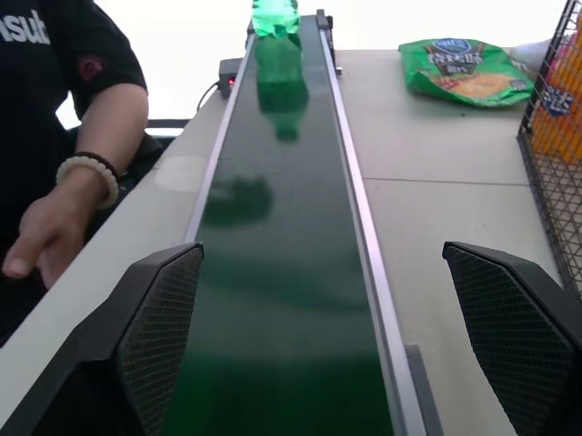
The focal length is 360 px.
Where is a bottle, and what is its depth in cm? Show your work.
Pixel: (275, 17)
Edges: (252, 18), (299, 18)
Span in the image = 299 - 252 = 47 px
Physical span ≈ 6.5 cm
Depth = focal length × physical span / span in the image = 360 × 6.5 / 47 = 49.8 cm
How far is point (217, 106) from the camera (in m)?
0.499
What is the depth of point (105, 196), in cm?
43.5
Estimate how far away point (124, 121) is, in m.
0.514
